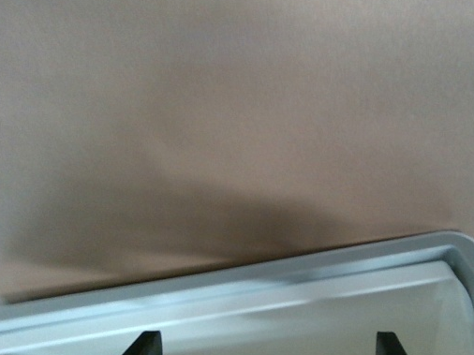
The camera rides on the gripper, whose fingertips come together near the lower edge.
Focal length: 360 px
How much should the claw move across and up or down to aim at the shallow white plastic drawer at (363,296) (cm)?
right 4.6 cm, then up 2.0 cm

The shallow white plastic drawer at (363,296): how far in front of the fingers, along the direction the hand points (cm)?
1.9 cm

